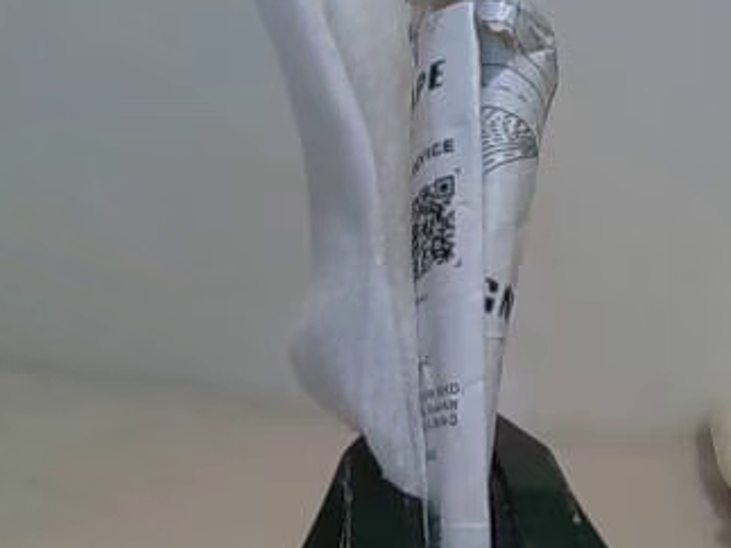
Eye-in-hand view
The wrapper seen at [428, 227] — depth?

The depth of the wrapper seen at [428, 227] is 3.7 inches.

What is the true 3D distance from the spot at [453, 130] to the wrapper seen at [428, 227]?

The 3D distance between the spot at [453, 130] and the wrapper seen at [428, 227] comes to 0.5 inches.

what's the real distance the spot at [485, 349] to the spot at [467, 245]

Straight-line distance, the spot at [485, 349] to the spot at [467, 245]: 0.4 inches.

